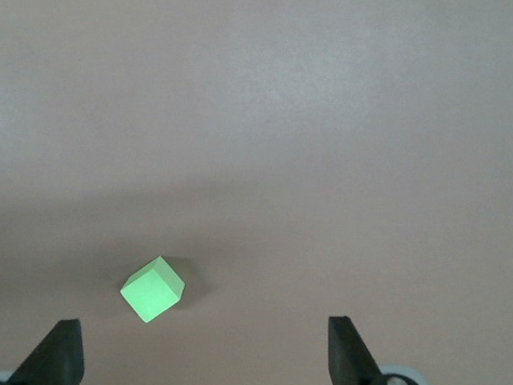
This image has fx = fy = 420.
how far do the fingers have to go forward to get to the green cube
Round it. Close to 40 centimetres.
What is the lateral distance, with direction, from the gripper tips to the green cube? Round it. About 10 centimetres left, I think.
